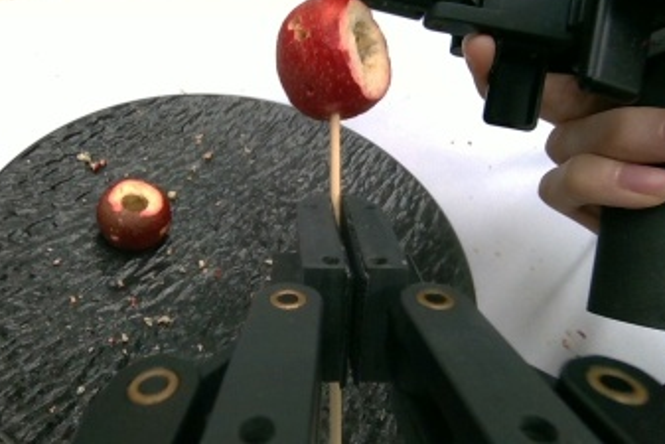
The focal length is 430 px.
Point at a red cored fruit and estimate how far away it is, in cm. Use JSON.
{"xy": [133, 206], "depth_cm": 17.4}
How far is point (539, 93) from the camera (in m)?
0.154
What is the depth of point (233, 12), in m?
0.388
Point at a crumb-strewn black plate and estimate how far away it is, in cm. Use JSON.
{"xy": [46, 328], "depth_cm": 14.4}
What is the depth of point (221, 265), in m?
0.185
